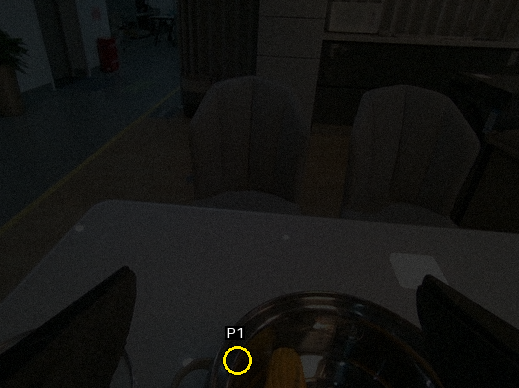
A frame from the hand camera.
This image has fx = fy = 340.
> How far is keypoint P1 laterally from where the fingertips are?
Around 15 millimeters to the left.
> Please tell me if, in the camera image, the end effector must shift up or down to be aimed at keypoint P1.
Should be down.
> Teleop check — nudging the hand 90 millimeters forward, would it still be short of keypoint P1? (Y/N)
Y.
